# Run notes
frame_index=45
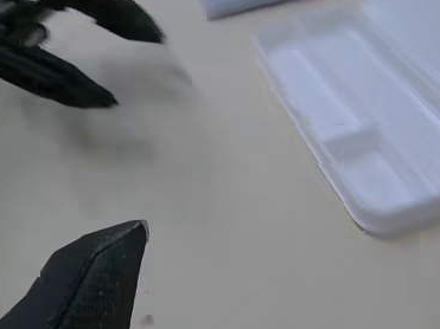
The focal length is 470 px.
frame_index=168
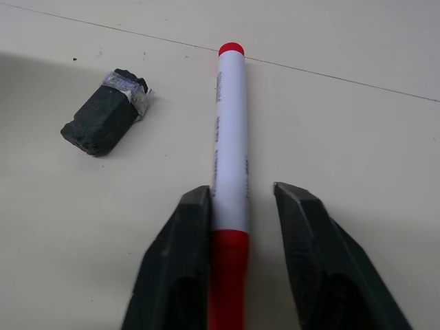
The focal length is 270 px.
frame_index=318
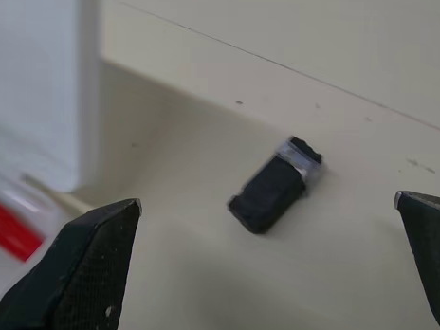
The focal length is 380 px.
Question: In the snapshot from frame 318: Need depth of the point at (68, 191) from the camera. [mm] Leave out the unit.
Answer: 157

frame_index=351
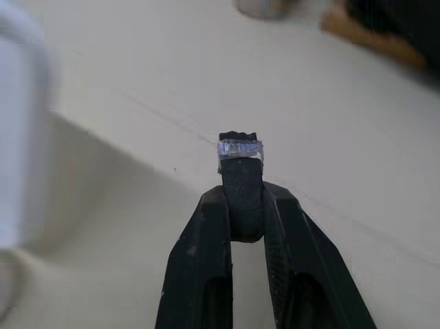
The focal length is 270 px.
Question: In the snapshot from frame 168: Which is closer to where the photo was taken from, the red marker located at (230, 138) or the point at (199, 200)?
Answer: point at (199, 200)

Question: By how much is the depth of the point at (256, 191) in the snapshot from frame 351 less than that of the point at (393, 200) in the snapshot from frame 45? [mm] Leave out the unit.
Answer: 160

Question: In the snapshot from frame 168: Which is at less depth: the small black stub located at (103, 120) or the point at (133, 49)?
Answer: small black stub located at (103, 120)

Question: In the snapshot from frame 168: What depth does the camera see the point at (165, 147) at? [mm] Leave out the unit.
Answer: 130

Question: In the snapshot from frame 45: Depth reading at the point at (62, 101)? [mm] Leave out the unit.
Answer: 283

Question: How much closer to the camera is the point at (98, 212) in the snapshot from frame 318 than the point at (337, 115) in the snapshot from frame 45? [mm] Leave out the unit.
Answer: 215

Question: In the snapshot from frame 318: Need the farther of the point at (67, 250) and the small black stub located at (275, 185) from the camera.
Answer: small black stub located at (275, 185)

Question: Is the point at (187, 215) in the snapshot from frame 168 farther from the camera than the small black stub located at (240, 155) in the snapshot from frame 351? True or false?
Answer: False.

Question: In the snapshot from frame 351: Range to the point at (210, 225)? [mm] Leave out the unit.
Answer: 71

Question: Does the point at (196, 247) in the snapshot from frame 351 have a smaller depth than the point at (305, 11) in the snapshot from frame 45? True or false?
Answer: True.

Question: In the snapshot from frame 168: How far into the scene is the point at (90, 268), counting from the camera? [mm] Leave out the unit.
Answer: 100

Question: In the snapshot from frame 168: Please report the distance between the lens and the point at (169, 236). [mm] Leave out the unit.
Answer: 69

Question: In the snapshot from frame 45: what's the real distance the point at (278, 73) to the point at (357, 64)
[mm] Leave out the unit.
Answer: 61

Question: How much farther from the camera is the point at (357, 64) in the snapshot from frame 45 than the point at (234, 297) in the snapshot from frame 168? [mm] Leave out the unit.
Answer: 258

